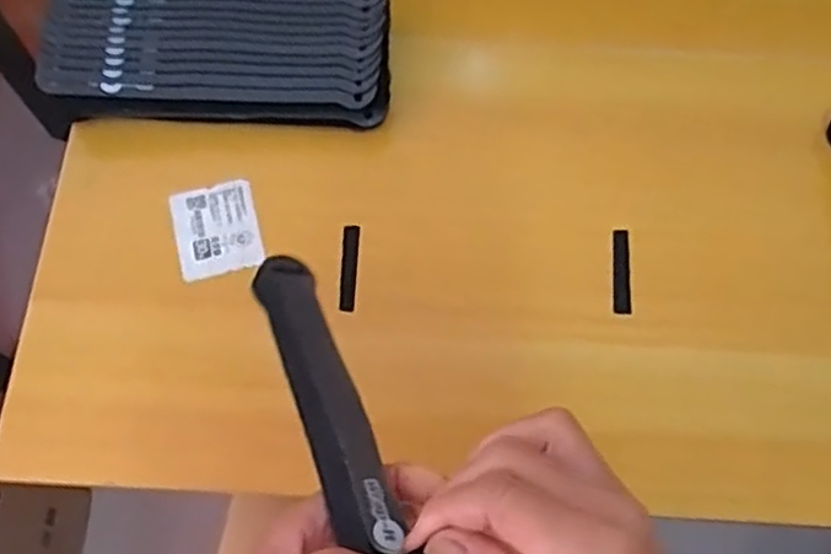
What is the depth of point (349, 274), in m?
0.464
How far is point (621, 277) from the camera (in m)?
0.466
